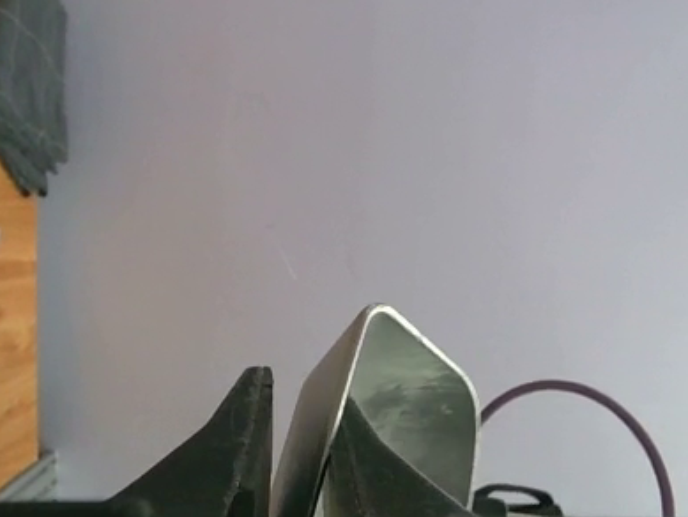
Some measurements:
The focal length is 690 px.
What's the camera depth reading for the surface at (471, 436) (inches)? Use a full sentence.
The surface at (471, 436) has a depth from the camera of 6.8 inches.
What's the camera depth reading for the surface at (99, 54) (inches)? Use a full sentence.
The surface at (99, 54) has a depth from the camera of 35.8 inches.
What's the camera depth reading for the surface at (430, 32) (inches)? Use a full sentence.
The surface at (430, 32) has a depth from the camera of 35.9 inches.
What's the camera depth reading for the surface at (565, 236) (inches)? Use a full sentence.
The surface at (565, 236) has a depth from the camera of 36.4 inches.
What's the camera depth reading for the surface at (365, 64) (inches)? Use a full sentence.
The surface at (365, 64) has a depth from the camera of 36.0 inches.
